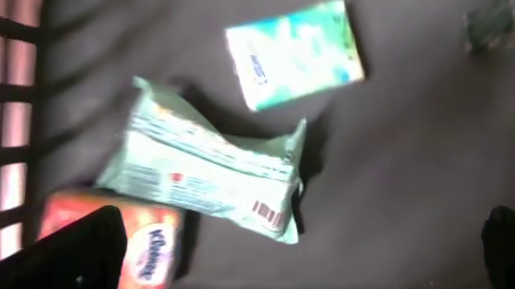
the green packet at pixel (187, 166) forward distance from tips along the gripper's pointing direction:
9.6 cm
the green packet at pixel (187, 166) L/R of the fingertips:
left
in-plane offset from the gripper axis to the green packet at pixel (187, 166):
6.2 cm to the left; 5.3 cm down
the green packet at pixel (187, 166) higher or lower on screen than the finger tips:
higher
